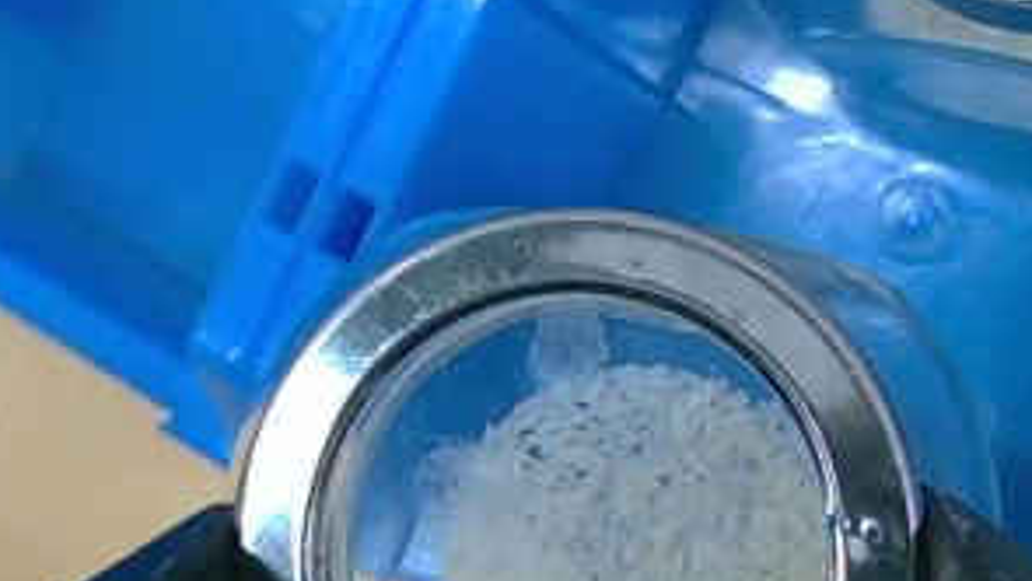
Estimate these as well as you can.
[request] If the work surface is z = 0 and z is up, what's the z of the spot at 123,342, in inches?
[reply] The spot at 123,342 is 2.1 in above the work surface.
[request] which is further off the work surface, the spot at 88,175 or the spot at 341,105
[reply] The one that's higher is the spot at 341,105.
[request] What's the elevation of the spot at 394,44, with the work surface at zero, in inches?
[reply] The spot at 394,44 is 4.3 in above the work surface.
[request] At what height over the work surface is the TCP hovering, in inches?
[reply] The fingertips are 6.6 in off the work surface.
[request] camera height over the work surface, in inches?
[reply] The camera is 12.3 in above the work surface.
